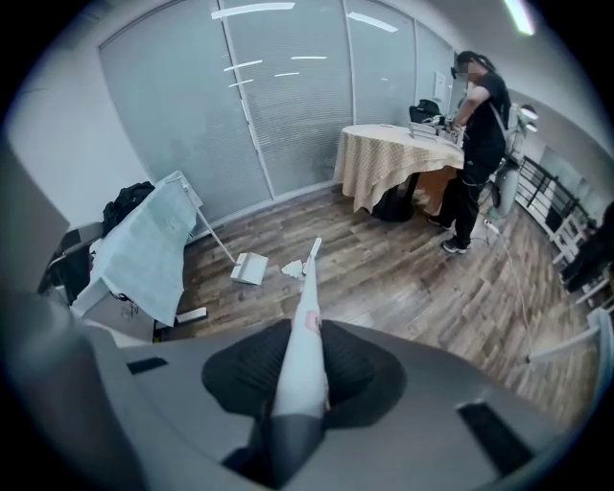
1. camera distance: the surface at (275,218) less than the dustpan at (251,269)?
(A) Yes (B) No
B
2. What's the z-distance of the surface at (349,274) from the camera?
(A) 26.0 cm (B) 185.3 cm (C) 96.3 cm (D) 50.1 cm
C
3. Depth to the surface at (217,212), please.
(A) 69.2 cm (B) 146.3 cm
B
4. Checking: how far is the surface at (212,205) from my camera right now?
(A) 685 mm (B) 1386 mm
B
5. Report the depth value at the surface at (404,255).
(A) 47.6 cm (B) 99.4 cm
B
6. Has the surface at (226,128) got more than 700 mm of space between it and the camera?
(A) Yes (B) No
A
